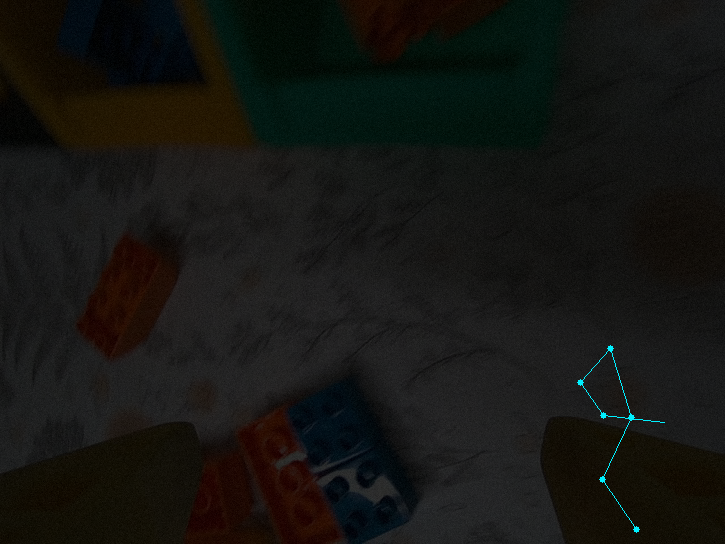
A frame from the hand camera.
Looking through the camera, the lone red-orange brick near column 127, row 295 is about 23.1 centimetres away.
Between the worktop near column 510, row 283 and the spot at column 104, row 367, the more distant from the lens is the spot at column 104, row 367.
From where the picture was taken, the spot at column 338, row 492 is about 18.8 centimetres away.
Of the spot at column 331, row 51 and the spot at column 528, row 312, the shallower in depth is the spot at column 528, row 312.
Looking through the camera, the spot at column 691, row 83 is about 17.1 centimetres away.
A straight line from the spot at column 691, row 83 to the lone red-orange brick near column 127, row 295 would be 27.3 centimetres long.
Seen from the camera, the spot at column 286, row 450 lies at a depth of 20.6 centimetres.
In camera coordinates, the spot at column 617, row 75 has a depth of 17.9 centimetres.
